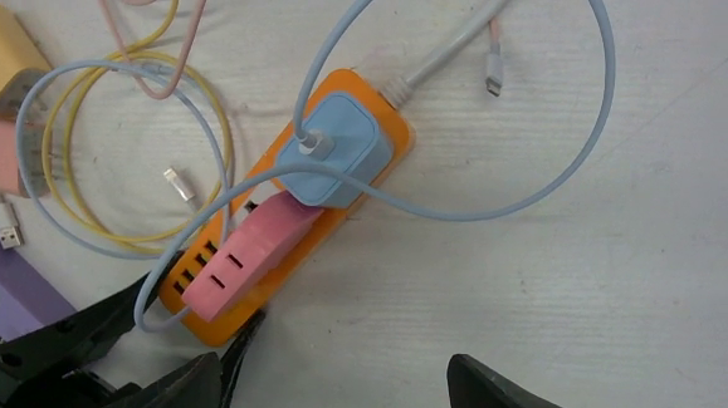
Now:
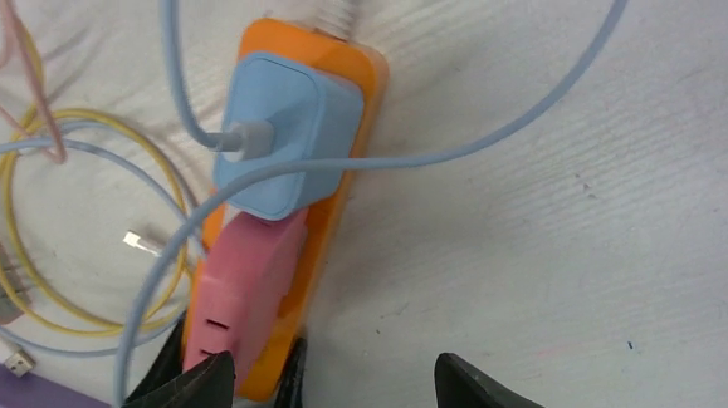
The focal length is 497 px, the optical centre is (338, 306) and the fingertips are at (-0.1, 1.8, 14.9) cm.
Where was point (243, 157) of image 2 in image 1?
[310, 153]
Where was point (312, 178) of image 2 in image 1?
[343, 189]
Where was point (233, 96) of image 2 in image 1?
[316, 110]
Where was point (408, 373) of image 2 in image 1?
[338, 374]
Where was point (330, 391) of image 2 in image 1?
[268, 365]
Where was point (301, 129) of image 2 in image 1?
[351, 154]
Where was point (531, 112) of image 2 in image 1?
[509, 208]
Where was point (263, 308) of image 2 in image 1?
[259, 270]
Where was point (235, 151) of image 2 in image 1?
[309, 147]
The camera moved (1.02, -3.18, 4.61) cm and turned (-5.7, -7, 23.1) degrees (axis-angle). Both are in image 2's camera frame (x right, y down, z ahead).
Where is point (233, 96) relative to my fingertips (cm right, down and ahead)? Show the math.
Same point in image 1: (316, 110)
Lens distortion: small
Without the rotation = (316, 110) rotated by (5.7, 7, -23.1) degrees = (287, 67)
Disparity in x = 287 - 233 = 54 px
Pixels from centre = 287 - 338 = -51 px
Depth = (focal length · move right - pixels from centre · move ahead) / disparity = (497 · 1.02 - (-51) · 4.61) / 54 = (506.94 - (-235.11)) / 54 = 742.05 / 54 = 13.7 cm
Right of the camera = (x - centre x) · depth / focal length = (233 - 338) · 13.7 / 497 = -2.9 cm
Down from the camera = (y - centre y) · depth / focal length = (96 - 306) · 13.7 / 497 = -5.8 cm
Offset = (right, down, depth) - fingertips = (-2.9, -5.8, 13.7) - (-0.1, 1.8, 14.9) = (-2.8, -7.6, -1.2) cm
Is that point where the fingertips would close? no
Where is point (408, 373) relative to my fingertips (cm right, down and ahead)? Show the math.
Same point in image 1: (338, 374)
Lens distortion: small
Without the rotation = (338, 374) rotated by (5.7, 7, -23.1) degrees = (414, 308)
Disparity in y = 308 - 373 = -65 px
Pixels from centre = 308 - 306 = 2 px
Depth = (focal length · move down - pixels from centre · move ahead) / disparity = (497 · (-3.18) - 2 · 4.61) / (-65) = (-1580.46 - 9.22) / (-65) = -1589.68 / (-65) = 24.5 cm
Right of the camera = (x - centre x) · depth / focal length = (408 - 338) · 24.5 / 497 = 3.5 cm
Down from the camera = (y - centre y) · depth / focal length = (373 - 306) · 24.5 / 497 = 3.3 cm
Offset = (right, down, depth) - fingertips = (3.5, 3.3, 24.5) - (-0.1, 1.8, 14.9) = (3.6, 1.5, 9.6) cm
Is that point where the fingertips would close? no
